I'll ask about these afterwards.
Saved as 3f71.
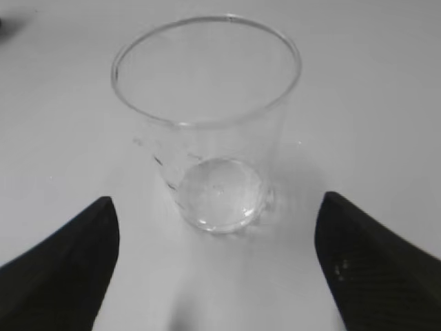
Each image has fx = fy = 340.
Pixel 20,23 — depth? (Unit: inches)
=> 13.7 inches.
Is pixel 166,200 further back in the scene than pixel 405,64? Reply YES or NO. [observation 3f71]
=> NO.
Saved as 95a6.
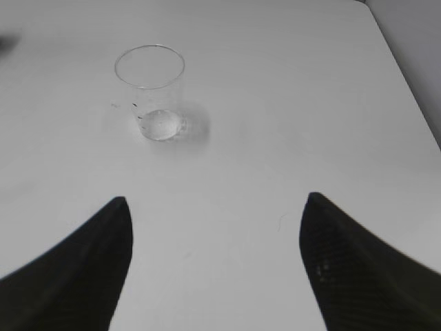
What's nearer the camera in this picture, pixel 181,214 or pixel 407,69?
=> Pixel 181,214.
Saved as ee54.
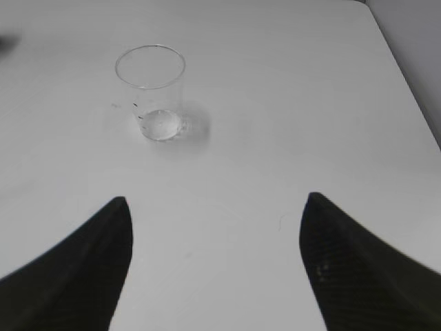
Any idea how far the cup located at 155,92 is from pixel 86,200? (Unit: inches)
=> 5.3 inches.
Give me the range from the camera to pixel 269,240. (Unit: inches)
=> 13.0 inches.
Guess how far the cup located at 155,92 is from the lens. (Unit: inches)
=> 13.1 inches.
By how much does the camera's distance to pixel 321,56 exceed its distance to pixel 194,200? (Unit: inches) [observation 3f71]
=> 5.1 inches.
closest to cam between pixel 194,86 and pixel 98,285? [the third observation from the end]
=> Pixel 98,285.
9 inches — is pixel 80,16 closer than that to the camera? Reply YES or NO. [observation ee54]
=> NO.
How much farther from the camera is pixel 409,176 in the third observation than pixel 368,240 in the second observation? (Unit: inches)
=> 11.6 inches.
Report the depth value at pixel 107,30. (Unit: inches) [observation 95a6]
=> 21.2 inches.
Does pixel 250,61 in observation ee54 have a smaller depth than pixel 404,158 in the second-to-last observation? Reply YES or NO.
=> NO.
